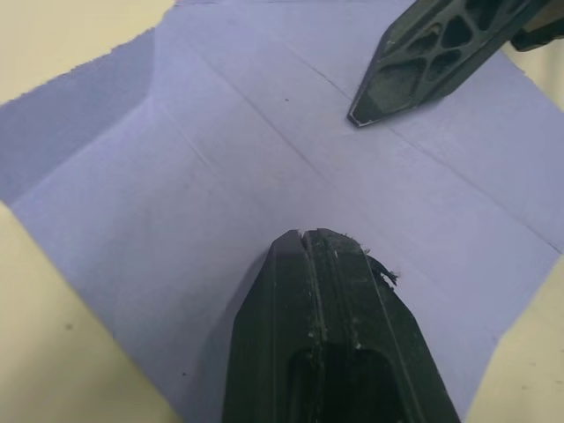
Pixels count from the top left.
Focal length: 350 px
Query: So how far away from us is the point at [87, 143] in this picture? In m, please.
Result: approx. 0.101 meters
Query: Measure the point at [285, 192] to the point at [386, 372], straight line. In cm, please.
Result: approx. 6.2 centimeters
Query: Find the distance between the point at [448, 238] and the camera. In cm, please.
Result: approx. 10.7 centimeters
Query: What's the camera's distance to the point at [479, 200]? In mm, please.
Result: approx. 115 millimeters
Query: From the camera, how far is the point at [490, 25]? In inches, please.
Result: approx. 4.0 inches
